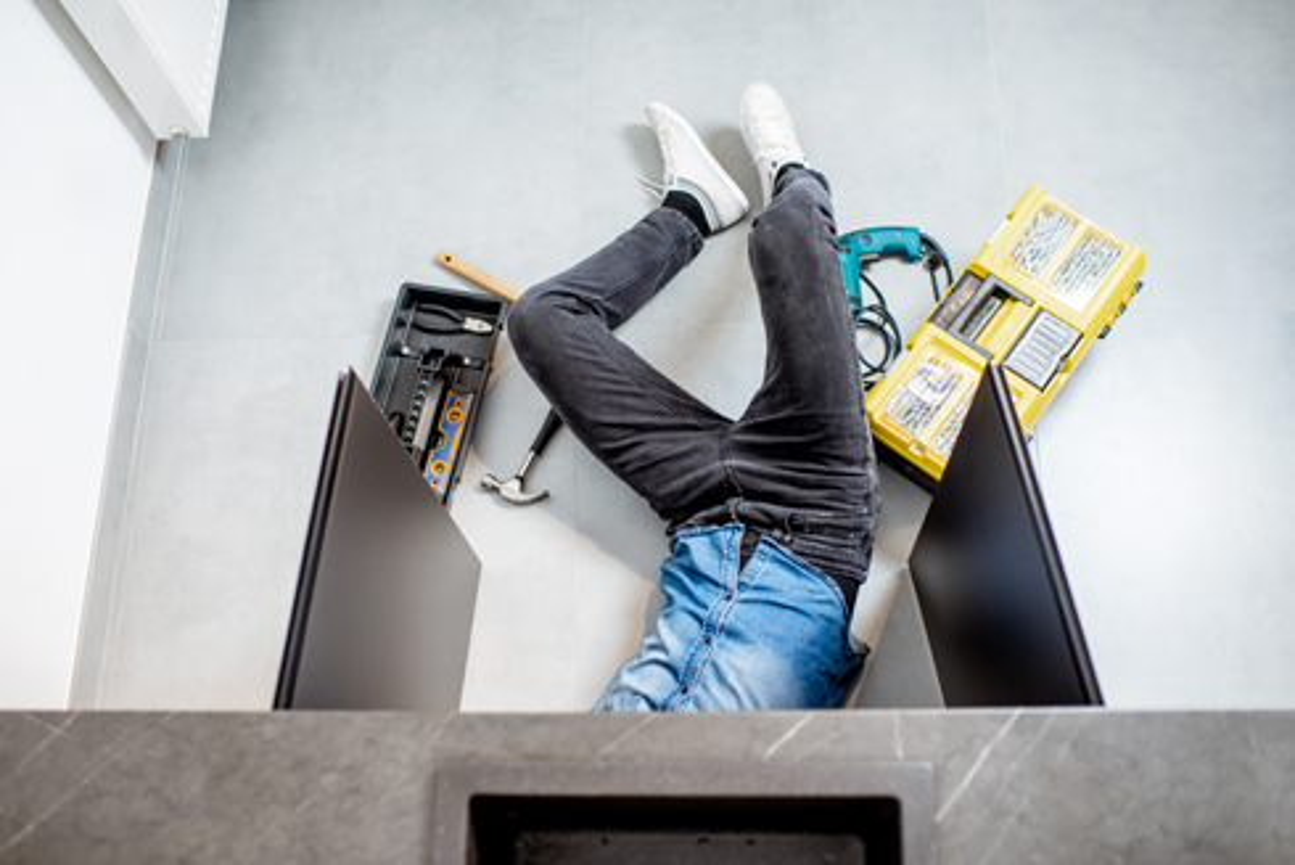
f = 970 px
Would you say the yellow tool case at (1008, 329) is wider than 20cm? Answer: Yep
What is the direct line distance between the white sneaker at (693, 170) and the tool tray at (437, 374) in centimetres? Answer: 69cm
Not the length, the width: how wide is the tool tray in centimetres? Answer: 23cm
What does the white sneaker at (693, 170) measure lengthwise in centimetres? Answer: 31cm
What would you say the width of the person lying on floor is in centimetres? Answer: 47cm
